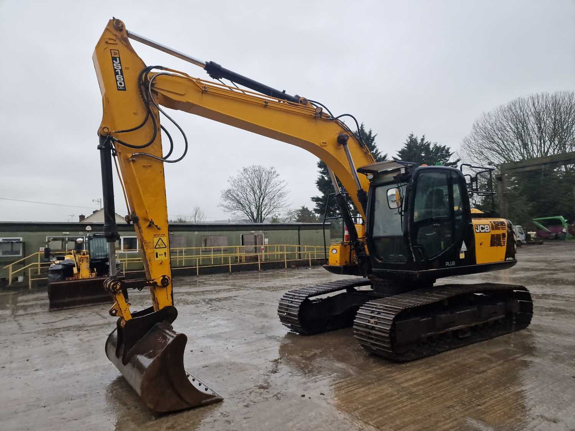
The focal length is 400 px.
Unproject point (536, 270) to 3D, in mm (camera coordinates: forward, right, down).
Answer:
(14555, 9122, 2000)

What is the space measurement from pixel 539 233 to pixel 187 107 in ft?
122

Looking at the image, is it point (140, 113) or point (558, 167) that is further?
point (558, 167)

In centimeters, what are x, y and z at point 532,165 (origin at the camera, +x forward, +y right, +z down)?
(2286, 1409, -288)

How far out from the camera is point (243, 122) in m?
5.28

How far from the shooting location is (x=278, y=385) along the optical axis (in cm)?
430

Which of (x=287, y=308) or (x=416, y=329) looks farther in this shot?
(x=287, y=308)

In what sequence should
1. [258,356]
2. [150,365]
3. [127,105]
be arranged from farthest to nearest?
[258,356]
[127,105]
[150,365]

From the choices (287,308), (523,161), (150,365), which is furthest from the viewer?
(523,161)

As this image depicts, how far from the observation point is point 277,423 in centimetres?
340

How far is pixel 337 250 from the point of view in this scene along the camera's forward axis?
6.50 meters

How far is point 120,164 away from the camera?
14.3ft

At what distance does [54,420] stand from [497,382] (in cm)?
436

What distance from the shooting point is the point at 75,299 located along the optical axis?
1055cm

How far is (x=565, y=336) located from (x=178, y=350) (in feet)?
18.3

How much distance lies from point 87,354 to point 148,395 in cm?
282

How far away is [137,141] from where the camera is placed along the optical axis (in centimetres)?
441

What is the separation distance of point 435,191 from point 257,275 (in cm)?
1230

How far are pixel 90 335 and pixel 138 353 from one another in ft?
12.1

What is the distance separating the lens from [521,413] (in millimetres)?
3461

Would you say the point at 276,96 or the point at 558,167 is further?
the point at 558,167

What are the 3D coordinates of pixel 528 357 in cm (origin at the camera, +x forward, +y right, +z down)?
(495, 300, 177)

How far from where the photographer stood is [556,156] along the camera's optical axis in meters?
22.2
